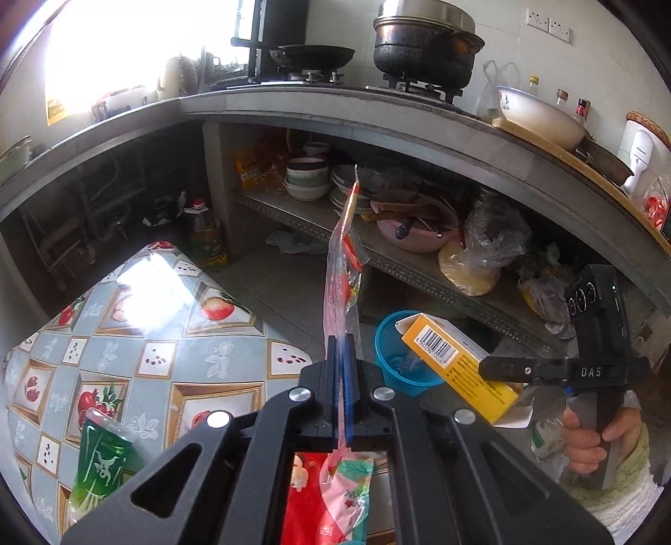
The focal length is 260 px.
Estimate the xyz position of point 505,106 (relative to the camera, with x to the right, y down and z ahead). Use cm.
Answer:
(31.9, -32.8, 31.8)

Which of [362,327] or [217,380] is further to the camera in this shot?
[362,327]

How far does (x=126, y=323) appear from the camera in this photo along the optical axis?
33.2 cm

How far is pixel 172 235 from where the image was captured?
99.5 cm

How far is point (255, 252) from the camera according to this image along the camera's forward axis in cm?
122.5

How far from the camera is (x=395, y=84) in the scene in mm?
570

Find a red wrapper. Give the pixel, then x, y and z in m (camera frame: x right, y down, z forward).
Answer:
(318, 499), at (-0.016, 0.207, 0.180)

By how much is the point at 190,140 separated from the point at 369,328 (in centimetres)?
131.5

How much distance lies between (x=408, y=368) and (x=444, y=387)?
0.157 meters

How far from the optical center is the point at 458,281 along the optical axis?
2.055ft

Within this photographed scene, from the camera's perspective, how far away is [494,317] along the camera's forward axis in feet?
1.929

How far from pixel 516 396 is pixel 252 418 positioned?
0.616ft

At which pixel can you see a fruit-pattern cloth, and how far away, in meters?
(167, 356), 0.305 meters

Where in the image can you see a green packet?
(100, 457)

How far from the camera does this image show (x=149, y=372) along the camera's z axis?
0.281 metres

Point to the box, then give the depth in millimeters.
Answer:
[457,369], 188 millimeters

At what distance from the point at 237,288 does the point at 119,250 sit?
30.52 inches

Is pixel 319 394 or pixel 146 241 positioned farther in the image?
pixel 146 241

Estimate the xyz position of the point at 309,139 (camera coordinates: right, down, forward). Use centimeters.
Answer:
(-12.5, -69.5, 111.5)

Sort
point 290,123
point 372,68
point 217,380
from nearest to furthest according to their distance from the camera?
1. point 217,380
2. point 290,123
3. point 372,68

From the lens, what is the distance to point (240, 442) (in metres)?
0.064

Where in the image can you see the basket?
(390, 356)
